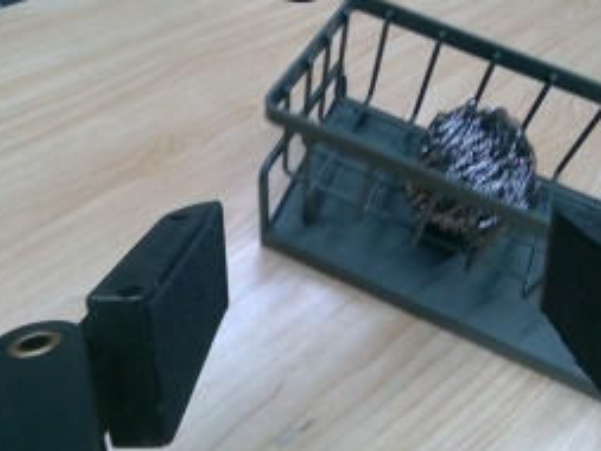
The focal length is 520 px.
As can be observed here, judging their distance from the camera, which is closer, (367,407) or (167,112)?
(367,407)

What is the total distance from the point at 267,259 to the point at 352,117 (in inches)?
3.61

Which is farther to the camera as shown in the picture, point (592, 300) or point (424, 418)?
point (424, 418)

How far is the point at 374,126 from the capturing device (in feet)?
0.928

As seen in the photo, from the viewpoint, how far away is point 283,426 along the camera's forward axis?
23.4 cm

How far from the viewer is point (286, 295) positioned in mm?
268

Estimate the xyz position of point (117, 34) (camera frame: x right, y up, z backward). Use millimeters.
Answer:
(-129, 135, -369)

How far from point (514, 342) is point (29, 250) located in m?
0.248

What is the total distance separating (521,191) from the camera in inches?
7.94

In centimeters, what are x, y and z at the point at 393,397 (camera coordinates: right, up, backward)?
(4.4, -8.1, -24.3)

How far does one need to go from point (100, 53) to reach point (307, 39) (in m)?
0.144

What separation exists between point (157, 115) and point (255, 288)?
0.136m

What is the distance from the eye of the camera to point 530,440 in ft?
0.773

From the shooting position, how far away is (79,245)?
276 millimetres

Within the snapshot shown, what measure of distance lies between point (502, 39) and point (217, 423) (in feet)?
1.142

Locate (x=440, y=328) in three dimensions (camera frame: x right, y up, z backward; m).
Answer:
(0.073, -0.053, -0.263)

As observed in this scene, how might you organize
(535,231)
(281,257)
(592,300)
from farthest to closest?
1. (281,257)
2. (535,231)
3. (592,300)

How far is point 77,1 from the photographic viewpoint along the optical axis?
1.267 ft

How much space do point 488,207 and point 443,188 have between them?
0.058 feet

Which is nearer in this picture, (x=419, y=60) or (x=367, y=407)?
(x=367, y=407)

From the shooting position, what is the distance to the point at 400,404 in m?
0.241

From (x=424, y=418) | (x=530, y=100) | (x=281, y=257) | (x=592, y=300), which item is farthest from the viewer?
(x=530, y=100)

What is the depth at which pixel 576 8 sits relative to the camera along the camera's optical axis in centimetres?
42.8
